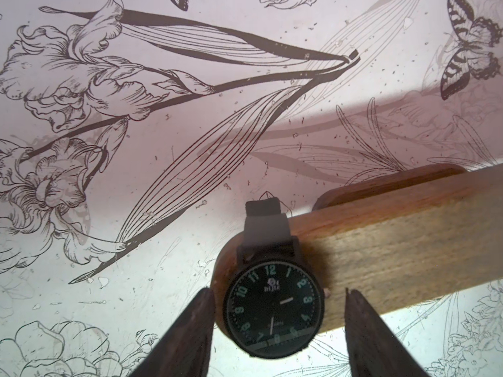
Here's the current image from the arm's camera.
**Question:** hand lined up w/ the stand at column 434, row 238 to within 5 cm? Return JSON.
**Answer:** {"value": false}

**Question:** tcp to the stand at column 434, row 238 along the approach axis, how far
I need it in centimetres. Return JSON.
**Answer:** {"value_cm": 2.3}

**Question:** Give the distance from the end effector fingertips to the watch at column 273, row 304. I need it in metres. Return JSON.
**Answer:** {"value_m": 0.005}

